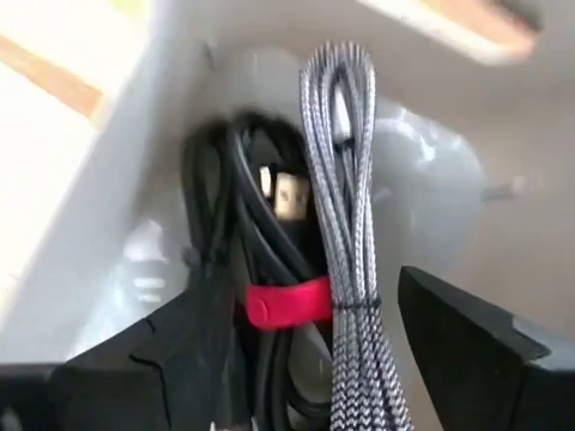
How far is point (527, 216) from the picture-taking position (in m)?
0.163

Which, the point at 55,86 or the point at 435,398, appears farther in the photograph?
the point at 55,86

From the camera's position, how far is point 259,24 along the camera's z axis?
15.4cm

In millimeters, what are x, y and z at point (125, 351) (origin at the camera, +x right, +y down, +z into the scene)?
(-25, 21, 60)

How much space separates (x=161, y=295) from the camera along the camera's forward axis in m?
0.149

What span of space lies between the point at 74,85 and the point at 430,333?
153mm

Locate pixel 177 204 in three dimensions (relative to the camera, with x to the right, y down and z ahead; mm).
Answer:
(-43, -4, 150)

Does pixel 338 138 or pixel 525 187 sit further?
pixel 525 187

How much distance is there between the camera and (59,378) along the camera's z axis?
35 mm

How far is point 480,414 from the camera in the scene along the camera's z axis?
7.0 cm

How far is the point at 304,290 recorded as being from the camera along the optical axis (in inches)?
4.26

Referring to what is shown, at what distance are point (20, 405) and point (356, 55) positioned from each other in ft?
0.367

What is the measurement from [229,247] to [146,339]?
0.207 feet

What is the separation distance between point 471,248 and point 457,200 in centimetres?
2.1

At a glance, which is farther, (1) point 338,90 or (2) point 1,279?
(2) point 1,279

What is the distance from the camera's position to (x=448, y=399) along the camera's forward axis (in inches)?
3.15

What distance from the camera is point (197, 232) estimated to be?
0.130 metres
